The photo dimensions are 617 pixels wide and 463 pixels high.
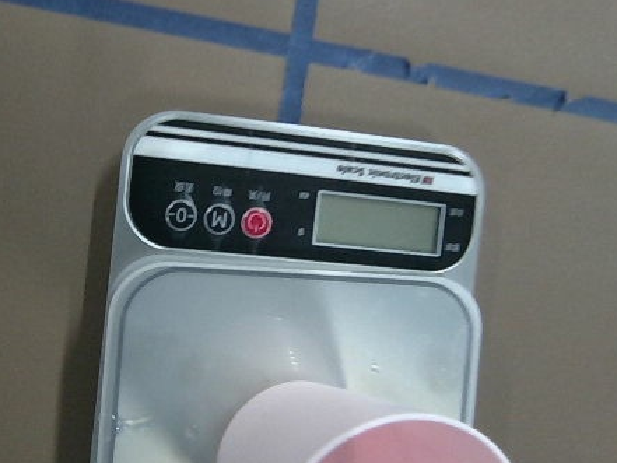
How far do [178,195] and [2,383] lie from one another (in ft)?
0.33

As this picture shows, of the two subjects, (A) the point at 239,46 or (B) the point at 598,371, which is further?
(B) the point at 598,371

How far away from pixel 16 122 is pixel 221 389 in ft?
0.42

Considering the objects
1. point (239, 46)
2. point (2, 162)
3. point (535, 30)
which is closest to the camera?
point (2, 162)

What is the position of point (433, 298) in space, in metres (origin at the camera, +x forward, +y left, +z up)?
(0.258, -0.048, -0.026)

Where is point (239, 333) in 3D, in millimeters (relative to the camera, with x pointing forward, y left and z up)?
(238, 25, -37)

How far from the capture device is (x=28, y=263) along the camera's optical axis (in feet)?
0.81

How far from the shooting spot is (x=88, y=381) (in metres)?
0.26

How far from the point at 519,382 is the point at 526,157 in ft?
0.34

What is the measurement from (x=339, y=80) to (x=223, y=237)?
0.284ft

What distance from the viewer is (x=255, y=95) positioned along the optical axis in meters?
0.27

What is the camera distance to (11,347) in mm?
247

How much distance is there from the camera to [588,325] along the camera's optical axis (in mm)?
318

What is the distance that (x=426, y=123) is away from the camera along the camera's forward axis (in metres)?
0.29

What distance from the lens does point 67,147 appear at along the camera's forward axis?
0.820ft

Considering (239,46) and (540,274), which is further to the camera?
(540,274)

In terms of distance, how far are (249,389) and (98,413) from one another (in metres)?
0.06

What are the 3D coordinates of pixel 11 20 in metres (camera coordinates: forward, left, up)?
(0.242, 0.114, 0.082)

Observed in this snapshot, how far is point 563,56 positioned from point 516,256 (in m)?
0.10

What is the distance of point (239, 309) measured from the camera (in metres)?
0.24

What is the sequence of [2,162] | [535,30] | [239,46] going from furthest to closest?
[535,30], [239,46], [2,162]

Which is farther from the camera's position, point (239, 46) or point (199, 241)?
point (239, 46)

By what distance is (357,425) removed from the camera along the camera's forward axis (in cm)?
18.2
